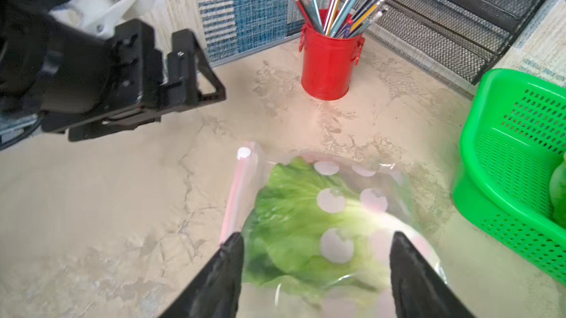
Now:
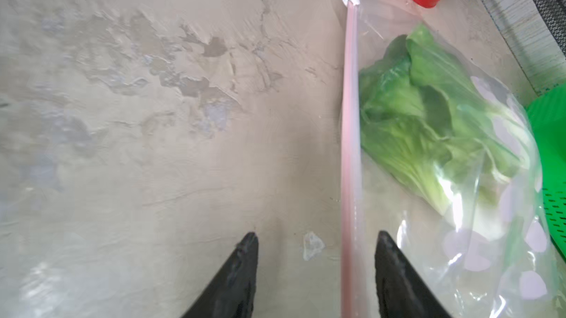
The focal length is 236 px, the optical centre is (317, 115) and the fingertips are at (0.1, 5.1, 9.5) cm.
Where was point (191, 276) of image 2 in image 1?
out of view
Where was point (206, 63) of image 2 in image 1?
[141, 263]
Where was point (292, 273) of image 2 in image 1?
out of view
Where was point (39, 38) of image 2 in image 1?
[23, 308]
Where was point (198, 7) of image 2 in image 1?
[135, 218]
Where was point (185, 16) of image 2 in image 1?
[124, 232]
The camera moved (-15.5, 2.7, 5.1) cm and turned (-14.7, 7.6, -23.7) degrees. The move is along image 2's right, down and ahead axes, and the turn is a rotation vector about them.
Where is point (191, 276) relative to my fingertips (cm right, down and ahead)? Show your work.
In image 1: out of view, so can't triangulate
Estimated depth ≈ 13.1 cm
Right of the camera ≈ -7.1 cm
Down from the camera ≈ 8.3 cm
From the fingertips = (right, down, depth) - fingertips = (-7.1, 8.3, 13.1) - (0.1, 5.1, 9.5) = (-7.2, 3.2, 3.6) cm
Is that point where the fingertips would close? no
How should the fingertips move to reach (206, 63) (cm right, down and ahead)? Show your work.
In image 1: (141, 263)
Lens distortion: small
With the camera's turn undone = (141, 263) rotated by (14.7, -7.6, 23.7) degrees = (69, 115)
Disparity in x = 69 - 206 = -137 px
Pixels from centre = 69 - 317 = -248 px
Depth = (focal length × move right - pixels from centre × move ahead) / disparity = (236 × (-15.5) - (-248) × 5.1) / (-137) = (-3658 - (-1264.8)) / (-137) = -2393.2 / (-137) = 17.5 cm
Right of the camera ≈ -8.2 cm
Down from the camera ≈ -3.6 cm
From the fingertips = (right, down, depth) - fingertips = (-8.2, -3.6, 17.5) - (0.1, 5.1, 9.5) = (-8.3, -8.7, 8.0) cm
Is that point where the fingertips would close? no
